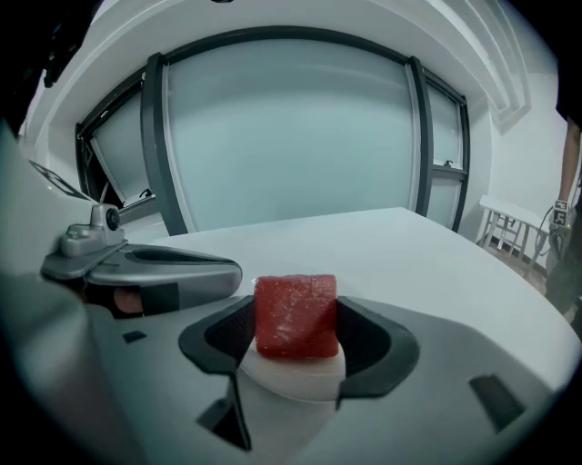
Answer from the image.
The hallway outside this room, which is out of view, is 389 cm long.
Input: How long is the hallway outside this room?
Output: 389 cm
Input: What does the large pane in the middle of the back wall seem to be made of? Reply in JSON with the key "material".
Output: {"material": "frosted glass"}
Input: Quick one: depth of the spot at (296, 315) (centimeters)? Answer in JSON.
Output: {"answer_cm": 8.4}
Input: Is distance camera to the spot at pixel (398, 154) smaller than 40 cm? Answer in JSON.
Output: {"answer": false}
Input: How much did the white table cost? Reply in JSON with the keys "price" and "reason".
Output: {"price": null, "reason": "The price can't be told from the photo."}
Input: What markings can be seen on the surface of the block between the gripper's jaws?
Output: Small pale specks
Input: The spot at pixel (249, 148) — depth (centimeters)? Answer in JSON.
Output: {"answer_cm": 59.9}
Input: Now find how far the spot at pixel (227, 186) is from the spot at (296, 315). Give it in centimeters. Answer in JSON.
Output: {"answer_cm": 72.3}
